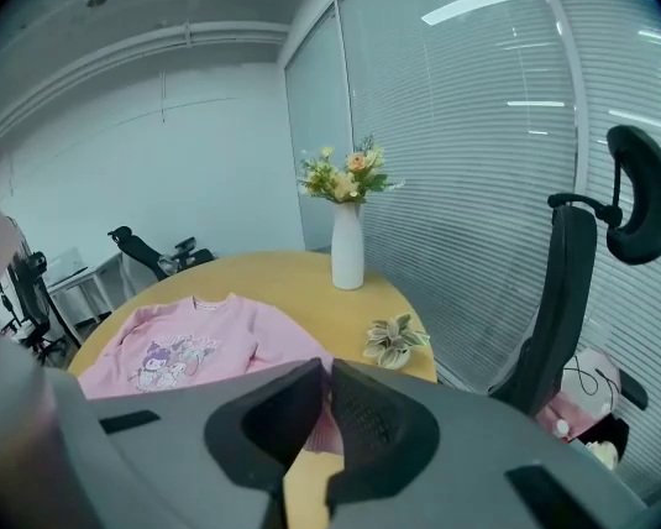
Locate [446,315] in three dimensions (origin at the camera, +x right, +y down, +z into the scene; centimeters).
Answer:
(57.1, 25.0, 80.9)

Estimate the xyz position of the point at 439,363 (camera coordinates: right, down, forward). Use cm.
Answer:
(61.8, 56.3, 89.2)

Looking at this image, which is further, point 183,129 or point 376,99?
point 183,129

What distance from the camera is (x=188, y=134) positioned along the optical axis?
57.90 inches

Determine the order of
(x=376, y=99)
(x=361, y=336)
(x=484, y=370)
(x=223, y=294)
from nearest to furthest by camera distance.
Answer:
1. (x=361, y=336)
2. (x=223, y=294)
3. (x=484, y=370)
4. (x=376, y=99)

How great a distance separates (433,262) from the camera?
0.820 m

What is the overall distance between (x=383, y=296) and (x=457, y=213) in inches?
19.70

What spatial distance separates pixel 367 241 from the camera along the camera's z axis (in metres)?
1.224

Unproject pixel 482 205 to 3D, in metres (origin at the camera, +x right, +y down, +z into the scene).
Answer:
(0.552, -0.216, 0.553)

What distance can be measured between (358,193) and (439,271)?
63.1cm

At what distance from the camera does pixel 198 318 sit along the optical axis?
16.30 inches

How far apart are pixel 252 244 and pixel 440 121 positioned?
2.116 meters

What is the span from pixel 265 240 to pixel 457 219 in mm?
2015

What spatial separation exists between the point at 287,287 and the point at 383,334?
1.145 feet

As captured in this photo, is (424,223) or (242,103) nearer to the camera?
(424,223)

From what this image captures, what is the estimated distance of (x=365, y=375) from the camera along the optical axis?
0.090m

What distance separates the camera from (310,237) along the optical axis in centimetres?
212.0

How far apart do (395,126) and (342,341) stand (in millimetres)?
963

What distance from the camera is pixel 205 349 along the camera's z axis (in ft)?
1.045

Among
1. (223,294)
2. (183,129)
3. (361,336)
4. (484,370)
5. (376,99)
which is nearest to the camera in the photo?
(361,336)

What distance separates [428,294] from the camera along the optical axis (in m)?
0.888

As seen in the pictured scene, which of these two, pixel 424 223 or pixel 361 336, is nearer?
pixel 361 336

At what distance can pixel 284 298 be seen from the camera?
1.632 ft
